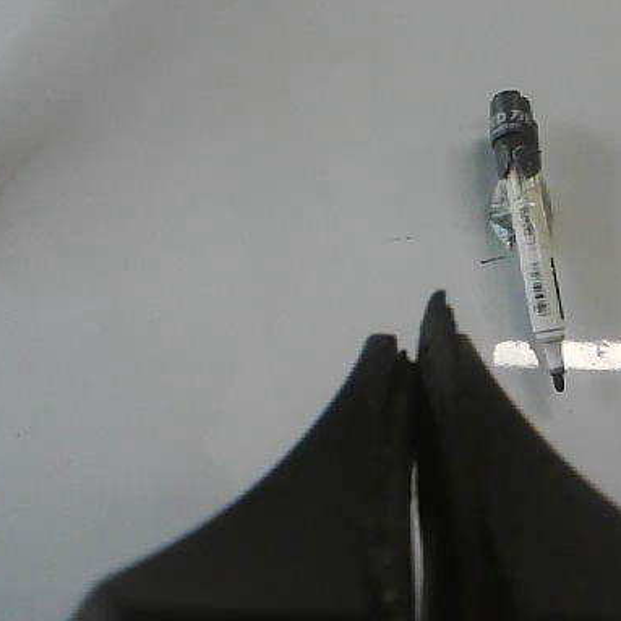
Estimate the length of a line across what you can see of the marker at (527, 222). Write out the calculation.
Actual size ≈ 12.9 cm
Edge pixels: (507, 90), (550, 374)
Size in pixels = √((550 - 507)² + (374 - 90)²) = 287 px
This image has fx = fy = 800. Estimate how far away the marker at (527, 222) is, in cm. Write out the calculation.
Distance from the camera = focal length · actual size / size in pixels = 800 · 12.9 / 287 = 36.0 cm
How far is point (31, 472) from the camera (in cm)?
35.4
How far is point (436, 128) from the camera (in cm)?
39.3
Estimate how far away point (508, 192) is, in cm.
36.2
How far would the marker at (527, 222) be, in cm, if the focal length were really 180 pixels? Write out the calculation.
Distance from the camera = focal length · actual size / size in pixels = 180 · 12.9 / 287 = 8.1 cm
